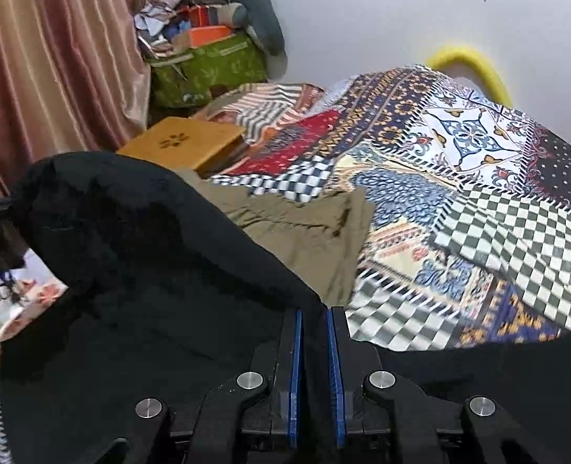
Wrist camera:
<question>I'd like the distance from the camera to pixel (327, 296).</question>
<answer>27.2 cm</answer>
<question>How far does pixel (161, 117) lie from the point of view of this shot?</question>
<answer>170.0 cm</answer>
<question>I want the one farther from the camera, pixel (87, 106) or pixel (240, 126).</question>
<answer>pixel (87, 106)</answer>
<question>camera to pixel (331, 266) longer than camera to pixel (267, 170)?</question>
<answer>nope</answer>
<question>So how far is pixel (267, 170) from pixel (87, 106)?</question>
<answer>138.6 cm</answer>
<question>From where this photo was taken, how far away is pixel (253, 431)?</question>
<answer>6.2 cm</answer>
